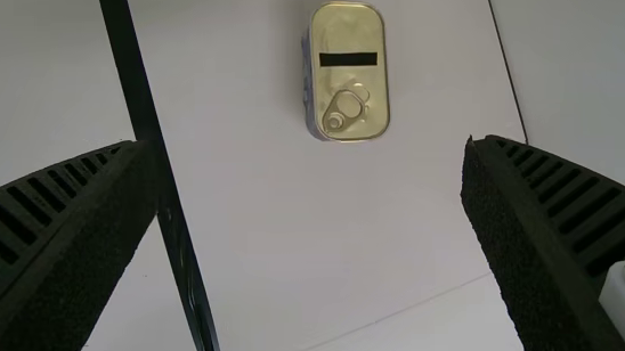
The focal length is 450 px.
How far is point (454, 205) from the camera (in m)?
0.384
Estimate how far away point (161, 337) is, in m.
0.312
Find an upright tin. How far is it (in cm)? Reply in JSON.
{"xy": [350, 55], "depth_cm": 32.2}
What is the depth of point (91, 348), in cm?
30.0
